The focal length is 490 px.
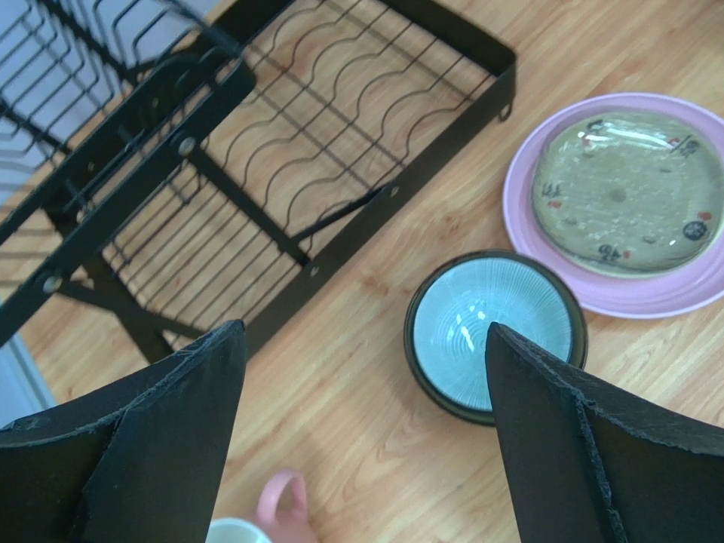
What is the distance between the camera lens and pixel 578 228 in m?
0.414

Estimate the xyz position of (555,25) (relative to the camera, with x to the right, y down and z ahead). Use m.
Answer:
(0.195, -0.248, 0.490)

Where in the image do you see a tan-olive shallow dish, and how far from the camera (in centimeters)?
[631, 190], 41.4 centimeters

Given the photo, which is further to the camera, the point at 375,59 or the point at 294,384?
the point at 375,59

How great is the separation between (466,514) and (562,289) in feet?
0.634

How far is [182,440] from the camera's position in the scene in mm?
99

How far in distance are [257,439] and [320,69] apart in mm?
385

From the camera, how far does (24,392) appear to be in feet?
1.844

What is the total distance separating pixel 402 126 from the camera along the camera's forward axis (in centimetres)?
49.6

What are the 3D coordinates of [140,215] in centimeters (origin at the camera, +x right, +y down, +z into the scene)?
(-24.8, -6.3, 55.0)

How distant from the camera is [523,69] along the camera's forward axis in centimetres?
48.4

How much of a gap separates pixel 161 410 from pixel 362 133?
44.7 cm

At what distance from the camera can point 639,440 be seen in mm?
65

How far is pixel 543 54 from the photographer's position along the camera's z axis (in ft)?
1.586

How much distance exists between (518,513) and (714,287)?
34.5 cm

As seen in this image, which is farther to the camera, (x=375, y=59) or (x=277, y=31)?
(x=277, y=31)

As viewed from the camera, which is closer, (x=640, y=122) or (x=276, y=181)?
(x=640, y=122)

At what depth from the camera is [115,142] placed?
0.227m
